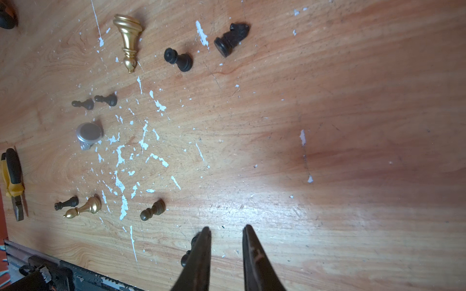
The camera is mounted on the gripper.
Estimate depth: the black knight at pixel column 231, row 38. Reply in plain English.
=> I'd estimate 0.149 m.
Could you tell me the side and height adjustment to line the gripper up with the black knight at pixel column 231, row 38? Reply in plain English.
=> Go 0.002 m right and 0.100 m up.
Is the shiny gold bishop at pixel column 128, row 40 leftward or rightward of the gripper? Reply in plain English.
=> Left, I think.
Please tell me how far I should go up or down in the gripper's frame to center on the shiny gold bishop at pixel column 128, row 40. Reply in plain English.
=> 0.102 m up in the wrist view.
